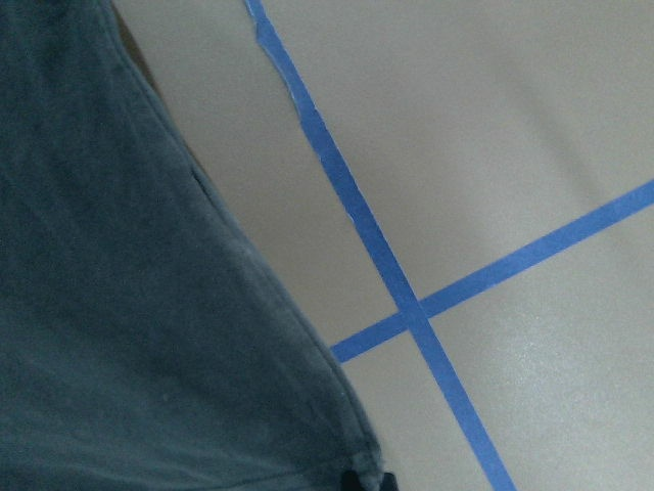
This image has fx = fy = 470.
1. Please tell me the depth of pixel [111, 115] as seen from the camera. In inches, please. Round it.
Somewhere near 8 in.
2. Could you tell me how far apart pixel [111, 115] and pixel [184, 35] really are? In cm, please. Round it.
I get 5 cm.
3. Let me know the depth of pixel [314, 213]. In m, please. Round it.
Pixel [314, 213] sits about 0.22 m away.
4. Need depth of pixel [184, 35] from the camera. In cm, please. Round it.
The depth is 21 cm.
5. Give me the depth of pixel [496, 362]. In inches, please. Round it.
Its depth is about 9 in.
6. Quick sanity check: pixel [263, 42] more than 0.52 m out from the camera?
No
